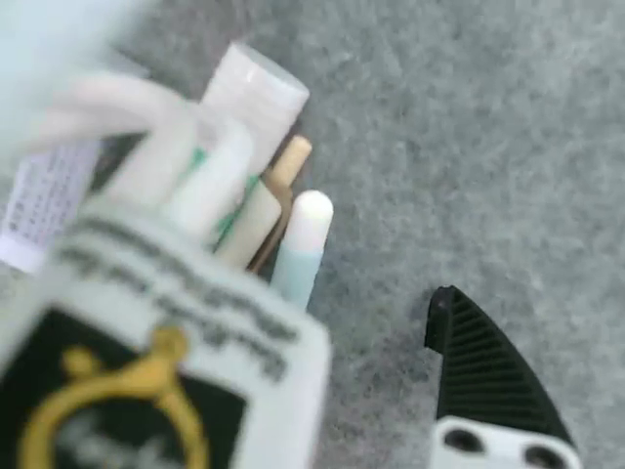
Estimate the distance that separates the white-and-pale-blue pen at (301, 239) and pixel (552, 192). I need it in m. 0.062 metres.
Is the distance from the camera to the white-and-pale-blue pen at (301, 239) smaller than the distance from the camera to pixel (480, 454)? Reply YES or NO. NO.
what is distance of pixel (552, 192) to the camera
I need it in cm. 10.8 centimetres.
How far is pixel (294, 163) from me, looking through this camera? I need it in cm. 10.5 centimetres.
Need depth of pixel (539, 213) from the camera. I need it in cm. 11.1 centimetres.
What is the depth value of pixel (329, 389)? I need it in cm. 14.5 centimetres.
